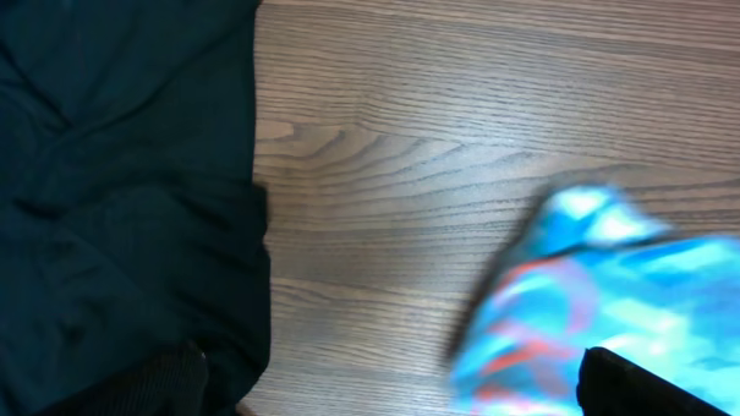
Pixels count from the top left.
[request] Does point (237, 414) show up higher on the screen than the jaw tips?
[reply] no
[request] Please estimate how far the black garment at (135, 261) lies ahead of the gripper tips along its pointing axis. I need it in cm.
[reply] 18.3
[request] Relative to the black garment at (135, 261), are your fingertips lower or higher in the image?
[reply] lower
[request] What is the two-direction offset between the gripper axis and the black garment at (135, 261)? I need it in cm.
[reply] 19.5 left, 8.6 down
